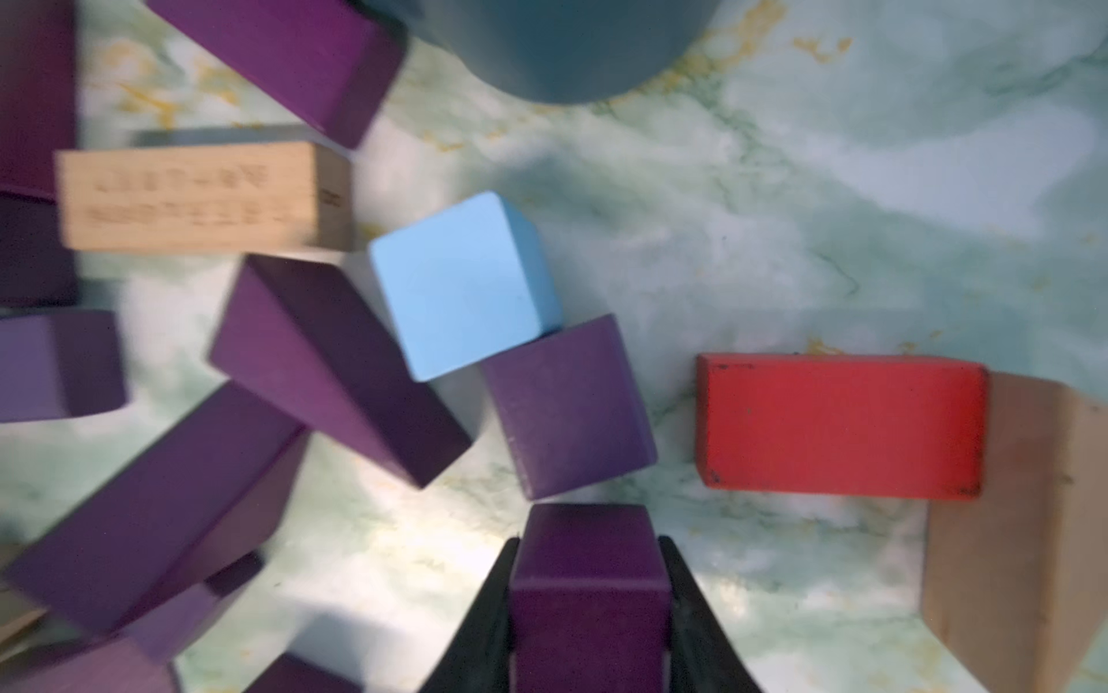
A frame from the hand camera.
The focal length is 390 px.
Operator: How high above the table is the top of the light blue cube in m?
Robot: 0.030 meters
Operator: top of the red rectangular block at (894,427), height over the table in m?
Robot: 0.016 meters
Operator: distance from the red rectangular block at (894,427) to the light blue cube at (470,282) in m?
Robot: 0.100 meters
